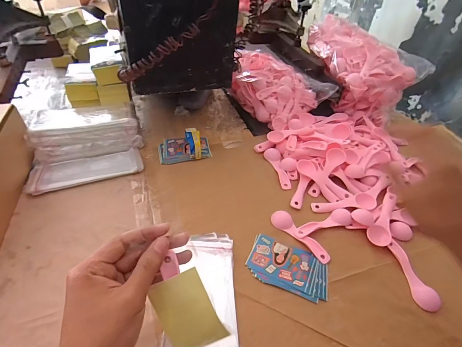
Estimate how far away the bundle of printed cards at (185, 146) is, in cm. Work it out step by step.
Edge pixels: (158, 150), (208, 142)
Real size across the view ≈ 10.6 cm
Size in pixels = sqrt((208 - 158)^2 + (150 - 142)^2) = 51 px
Focal length ≈ 270 px
Depth = focal length * real size / size in pixels = 270 * 10.6 / 51 = 56.1 cm
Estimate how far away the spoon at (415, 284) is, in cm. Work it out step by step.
Edge pixels: (387, 245), (437, 310)
Real size across the view ≈ 12.4 cm
Size in pixels = sqrt((437 - 387)^2 + (310 - 245)^2) = 82 px
Depth = focal length * real size / size in pixels = 270 * 12.4 / 82 = 40.8 cm
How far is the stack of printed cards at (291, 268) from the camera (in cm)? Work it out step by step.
Edge pixels: (247, 257), (327, 288)
Real size across the view ≈ 12.7 cm
Size in pixels = sqrt((327 - 247)^2 + (288 - 257)^2) = 86 px
Depth = focal length * real size / size in pixels = 270 * 12.7 / 86 = 39.9 cm
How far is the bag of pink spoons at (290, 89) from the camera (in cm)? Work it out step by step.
Edge pixels: (240, 51), (331, 95)
Real size across the view ≈ 26.2 cm
Size in pixels = sqrt((331 - 240)^2 + (95 - 51)^2) = 101 px
Depth = focal length * real size / size in pixels = 270 * 26.2 / 101 = 70.0 cm
